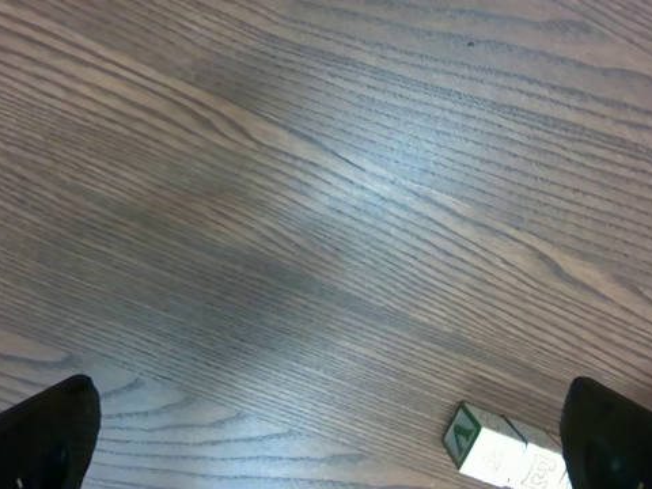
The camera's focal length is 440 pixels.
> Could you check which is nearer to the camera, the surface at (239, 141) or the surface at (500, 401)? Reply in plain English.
The surface at (239, 141) is nearer the lens.
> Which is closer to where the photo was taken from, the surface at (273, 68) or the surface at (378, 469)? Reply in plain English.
The surface at (273, 68) is in front.
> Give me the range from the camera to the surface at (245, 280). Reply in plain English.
Maybe 24.7cm.
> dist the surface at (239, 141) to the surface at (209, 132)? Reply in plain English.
Close to 1.6cm.
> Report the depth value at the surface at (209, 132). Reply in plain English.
Depth: 23.3cm.
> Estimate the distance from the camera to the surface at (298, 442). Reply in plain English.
Maybe 26.5cm.
